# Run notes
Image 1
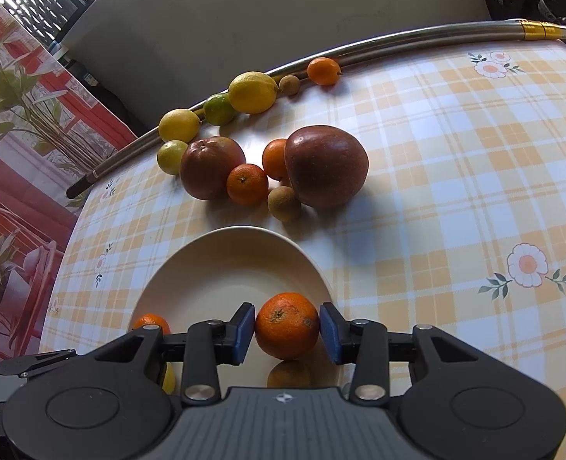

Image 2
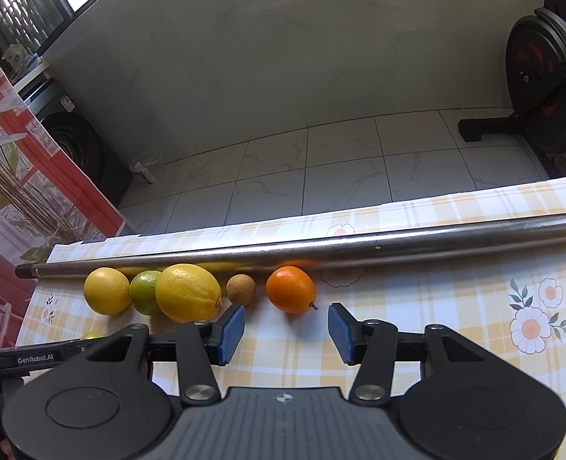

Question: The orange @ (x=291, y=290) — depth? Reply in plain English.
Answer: From the viewpoint of this photo, the orange @ (x=291, y=290) is 21.7 cm away.

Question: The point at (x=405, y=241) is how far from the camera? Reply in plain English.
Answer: The range from the camera to the point at (x=405, y=241) is 21.4 cm.

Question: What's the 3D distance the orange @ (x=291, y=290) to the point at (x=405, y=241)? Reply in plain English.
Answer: Measured point to point, the orange @ (x=291, y=290) and the point at (x=405, y=241) are 9.7 cm apart.

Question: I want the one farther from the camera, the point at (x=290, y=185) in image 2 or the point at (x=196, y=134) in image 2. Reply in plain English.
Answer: Out of the point at (x=290, y=185) in image 2 and the point at (x=196, y=134) in image 2, the one further from the camera is the point at (x=196, y=134) in image 2.

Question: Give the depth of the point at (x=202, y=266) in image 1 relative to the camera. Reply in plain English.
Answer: The distance from the camera to the point at (x=202, y=266) in image 1 is 24.4 cm.

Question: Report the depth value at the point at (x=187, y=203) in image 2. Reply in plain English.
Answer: The point at (x=187, y=203) in image 2 has a depth from the camera of 125.0 cm.

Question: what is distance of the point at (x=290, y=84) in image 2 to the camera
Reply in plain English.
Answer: From the lens, the point at (x=290, y=84) in image 2 is about 109.7 cm away.

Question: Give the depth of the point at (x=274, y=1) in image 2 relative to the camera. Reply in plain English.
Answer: Relative to the camera, the point at (x=274, y=1) in image 2 sits at a depth of 81.1 cm.

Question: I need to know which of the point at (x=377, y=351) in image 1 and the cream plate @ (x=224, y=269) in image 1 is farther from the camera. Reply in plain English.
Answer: From the camera's viewpoint, the farther of the point at (x=377, y=351) in image 1 and the cream plate @ (x=224, y=269) in image 1 is the cream plate @ (x=224, y=269) in image 1.

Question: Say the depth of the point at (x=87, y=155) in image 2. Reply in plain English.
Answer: The z-distance from the camera to the point at (x=87, y=155) in image 2 is 121.0 cm.

